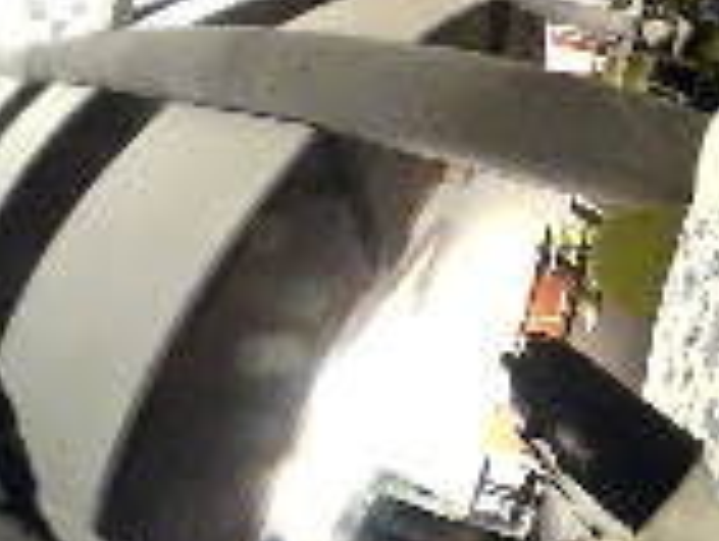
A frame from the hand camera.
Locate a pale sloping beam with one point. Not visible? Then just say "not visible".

column 323, row 94

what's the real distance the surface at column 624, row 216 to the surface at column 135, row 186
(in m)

about 2.61 metres

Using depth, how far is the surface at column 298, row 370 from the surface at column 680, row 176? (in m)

about 2.74 metres

